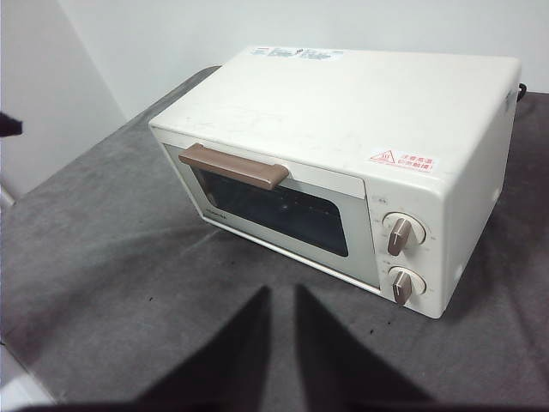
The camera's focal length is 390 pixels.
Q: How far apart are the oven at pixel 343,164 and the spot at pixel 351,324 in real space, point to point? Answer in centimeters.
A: 20.6 cm
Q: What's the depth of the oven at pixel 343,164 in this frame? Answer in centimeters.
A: 32.5 cm
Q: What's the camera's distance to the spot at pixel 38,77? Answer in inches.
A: 51.1 in
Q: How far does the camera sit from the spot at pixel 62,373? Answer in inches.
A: 19.2 in
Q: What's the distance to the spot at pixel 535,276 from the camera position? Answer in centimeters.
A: 42.4 cm
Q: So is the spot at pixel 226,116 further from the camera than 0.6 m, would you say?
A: nope
